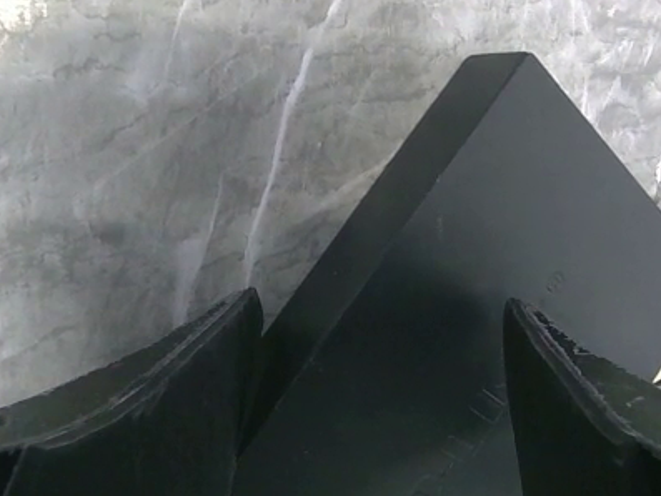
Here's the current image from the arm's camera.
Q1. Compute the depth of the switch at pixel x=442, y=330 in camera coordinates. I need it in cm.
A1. 14.8 cm.

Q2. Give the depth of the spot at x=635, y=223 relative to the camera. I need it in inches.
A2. 6.5 in.

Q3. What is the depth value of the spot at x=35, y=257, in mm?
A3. 138 mm.

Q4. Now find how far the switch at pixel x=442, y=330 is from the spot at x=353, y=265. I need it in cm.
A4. 2.5 cm.

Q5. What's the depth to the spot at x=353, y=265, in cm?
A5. 14.5 cm.

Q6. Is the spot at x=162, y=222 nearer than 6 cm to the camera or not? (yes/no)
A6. No.

